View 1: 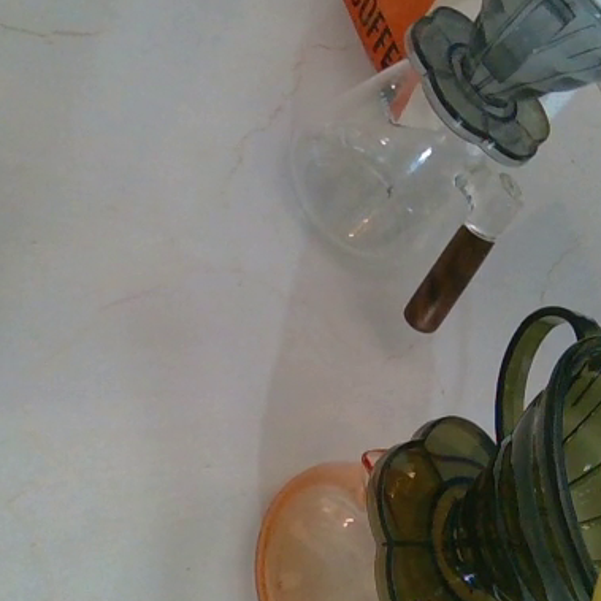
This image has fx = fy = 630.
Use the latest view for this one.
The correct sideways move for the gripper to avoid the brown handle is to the left.
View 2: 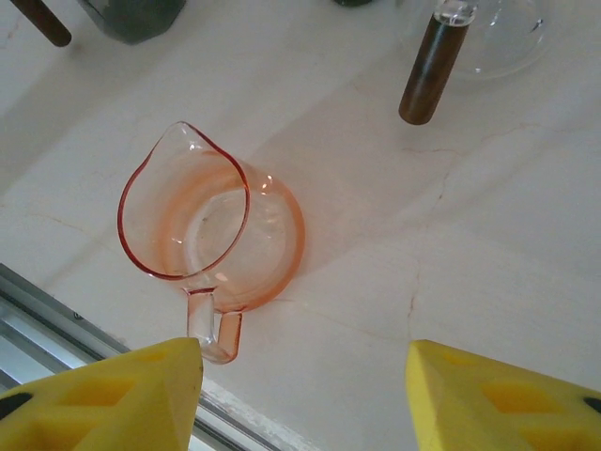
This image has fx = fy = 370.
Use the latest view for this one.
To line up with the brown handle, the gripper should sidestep right.
